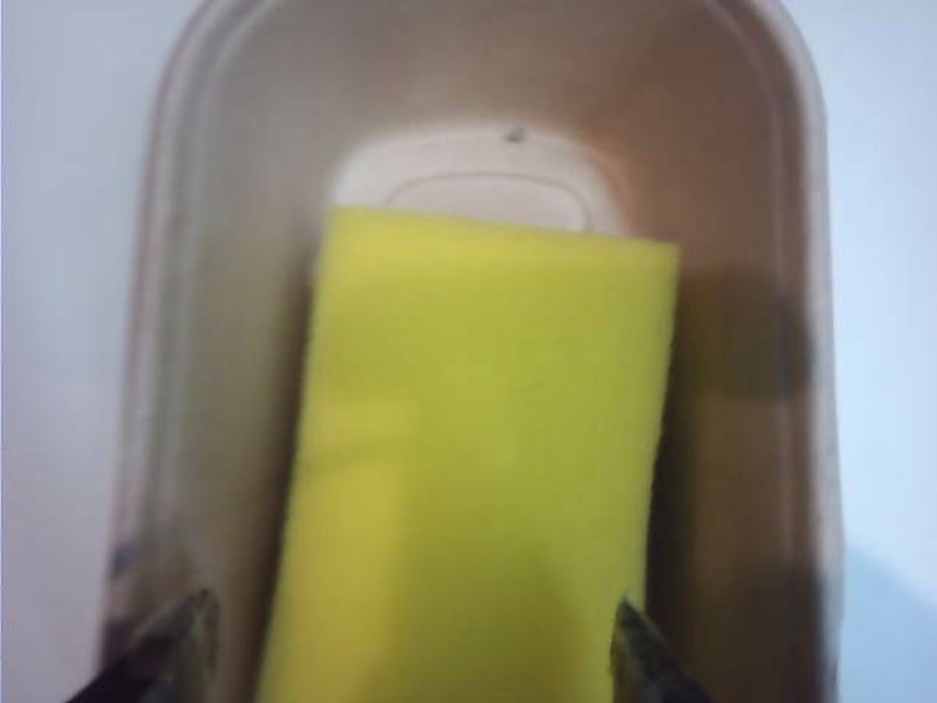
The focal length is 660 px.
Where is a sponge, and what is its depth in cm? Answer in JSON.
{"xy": [486, 365], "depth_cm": 12.2}
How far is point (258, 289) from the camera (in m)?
0.139
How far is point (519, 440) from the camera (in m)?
0.120
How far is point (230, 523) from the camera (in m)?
0.129
